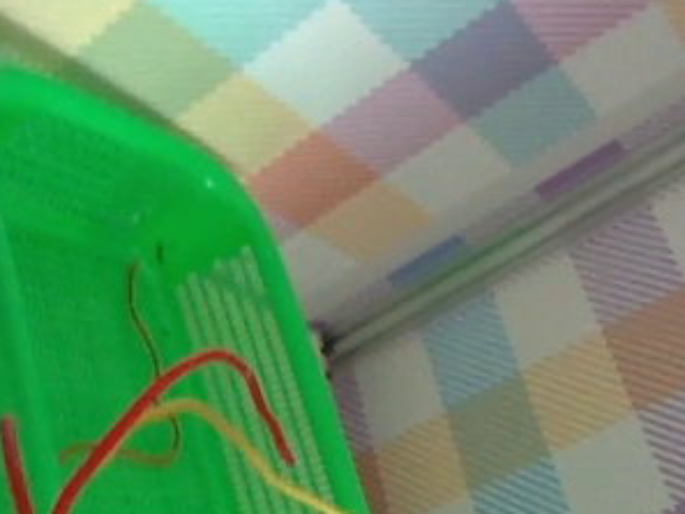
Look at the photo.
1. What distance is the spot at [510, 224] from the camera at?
87.1 centimetres
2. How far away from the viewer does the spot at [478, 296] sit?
90.1 centimetres
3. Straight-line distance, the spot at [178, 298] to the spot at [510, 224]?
32.9 centimetres
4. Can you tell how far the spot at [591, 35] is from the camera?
69.7 centimetres
